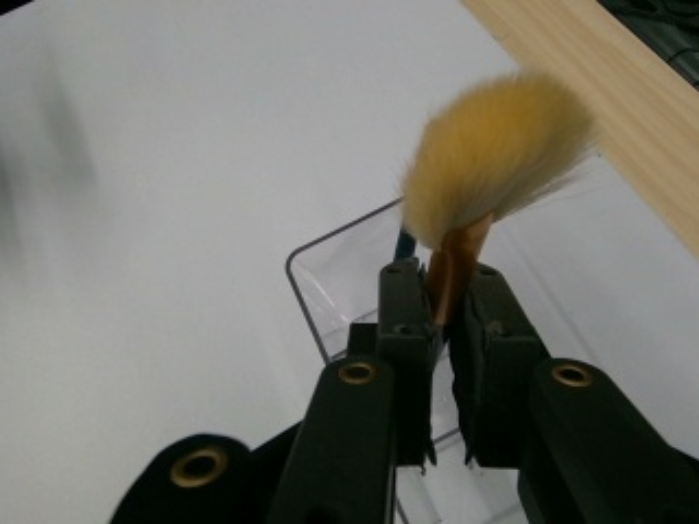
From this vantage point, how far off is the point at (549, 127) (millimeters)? I'd say 79 millimeters.
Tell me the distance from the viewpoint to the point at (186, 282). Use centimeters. About 31 centimeters from the camera.
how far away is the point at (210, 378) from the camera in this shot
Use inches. Around 11 inches.
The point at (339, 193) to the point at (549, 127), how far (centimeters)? Roughly 24 centimeters in a straight line.
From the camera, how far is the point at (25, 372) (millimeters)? Close to 308 millimeters.
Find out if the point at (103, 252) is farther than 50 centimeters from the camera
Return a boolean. False
